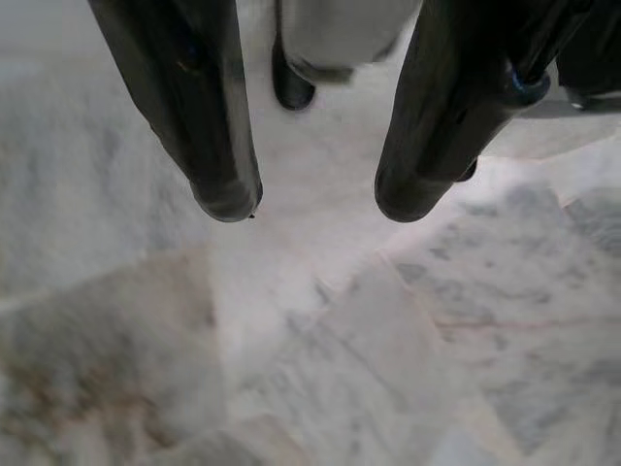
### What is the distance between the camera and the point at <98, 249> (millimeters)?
600 mm

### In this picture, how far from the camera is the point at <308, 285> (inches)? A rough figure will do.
25 in

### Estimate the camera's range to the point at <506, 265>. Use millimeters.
676 mm

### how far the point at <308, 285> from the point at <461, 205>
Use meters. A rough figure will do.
0.30 m

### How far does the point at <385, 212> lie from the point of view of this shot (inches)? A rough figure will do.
4 in

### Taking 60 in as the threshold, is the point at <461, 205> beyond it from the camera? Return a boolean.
False

